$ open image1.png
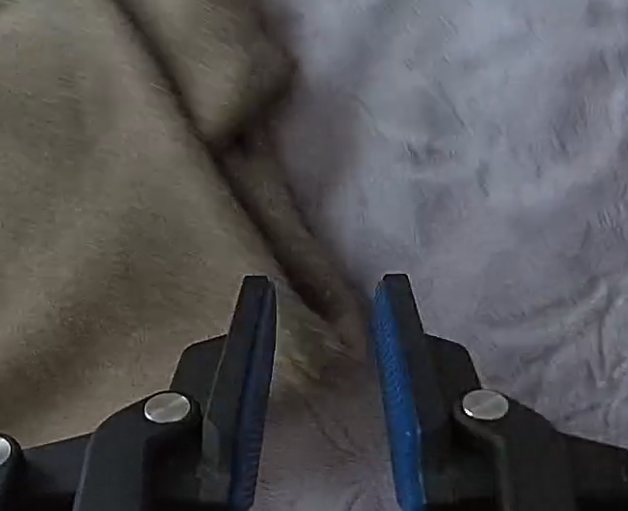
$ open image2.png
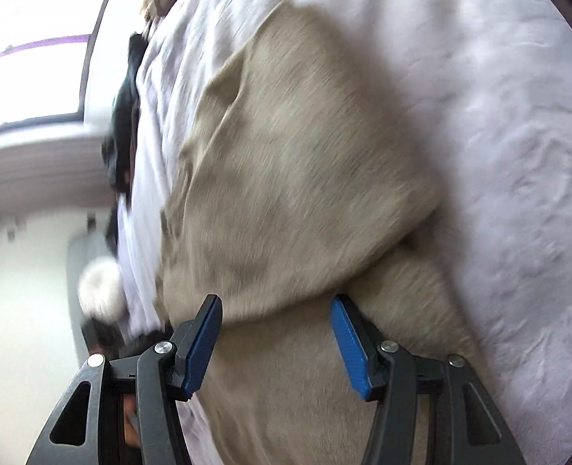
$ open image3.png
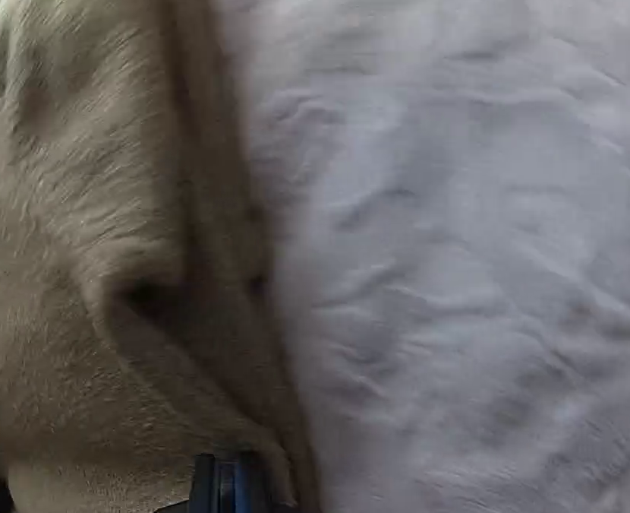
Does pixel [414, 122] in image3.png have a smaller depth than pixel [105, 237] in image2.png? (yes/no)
yes
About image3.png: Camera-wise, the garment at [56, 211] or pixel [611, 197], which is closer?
pixel [611, 197]
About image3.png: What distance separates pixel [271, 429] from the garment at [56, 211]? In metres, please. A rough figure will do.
0.10 m
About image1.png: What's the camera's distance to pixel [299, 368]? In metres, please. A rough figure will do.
0.16 m
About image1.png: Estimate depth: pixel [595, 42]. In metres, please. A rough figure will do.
0.12 m
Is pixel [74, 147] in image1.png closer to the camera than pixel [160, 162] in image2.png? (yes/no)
yes
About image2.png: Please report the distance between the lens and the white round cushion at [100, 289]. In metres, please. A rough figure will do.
1.06 m
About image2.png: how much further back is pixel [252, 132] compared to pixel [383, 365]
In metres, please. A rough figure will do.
0.07 m
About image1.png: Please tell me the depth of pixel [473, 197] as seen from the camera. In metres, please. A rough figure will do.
0.14 m
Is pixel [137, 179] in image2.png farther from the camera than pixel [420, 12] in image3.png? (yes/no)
yes
